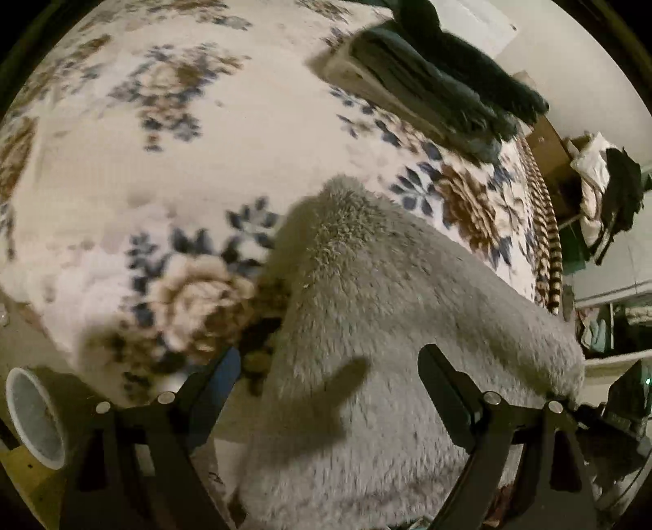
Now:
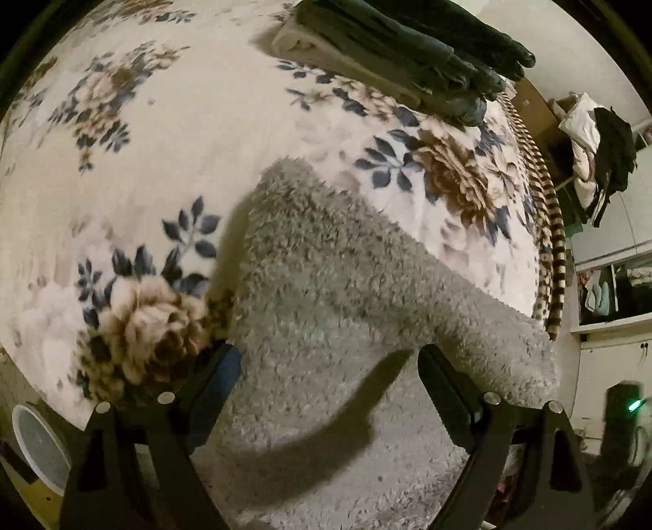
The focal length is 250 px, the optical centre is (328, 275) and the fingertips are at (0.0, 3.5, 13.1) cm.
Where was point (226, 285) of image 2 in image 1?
[277, 273]
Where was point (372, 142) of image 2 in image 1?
[403, 171]
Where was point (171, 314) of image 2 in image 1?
[223, 291]
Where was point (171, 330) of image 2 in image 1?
[221, 305]
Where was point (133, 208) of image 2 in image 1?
[198, 195]
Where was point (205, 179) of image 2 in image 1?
[268, 182]
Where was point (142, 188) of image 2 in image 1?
[208, 178]
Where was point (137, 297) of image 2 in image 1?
[191, 272]
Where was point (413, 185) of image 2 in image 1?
[433, 211]
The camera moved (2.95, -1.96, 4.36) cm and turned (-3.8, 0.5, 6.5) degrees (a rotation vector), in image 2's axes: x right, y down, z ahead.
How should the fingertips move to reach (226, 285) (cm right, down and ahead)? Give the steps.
Match in image 1: (277, 273)
Lens distortion: too large to triangulate
Depth by eye ≈ 18.5 cm
Right of the camera ≈ -8.0 cm
Down from the camera ≈ 0.8 cm
From the fingertips = (right, down, depth) - fingertips = (-8.0, 0.8, 18.5) - (0.0, 3.5, 13.1) = (-8.0, -2.7, 5.4) cm
Between the fingers? no
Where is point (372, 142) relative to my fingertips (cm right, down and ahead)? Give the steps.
Match in image 1: (403, 171)
Lens distortion: too large to triangulate
Depth by eye ≈ 23.6 cm
Right of the camera ≈ 4.7 cm
Down from the camera ≈ -14.2 cm
From the fingertips = (right, down, depth) - fingertips = (4.7, -14.2, 23.6) - (0.0, 3.5, 13.1) = (4.7, -17.7, 10.5) cm
Between the fingers? no
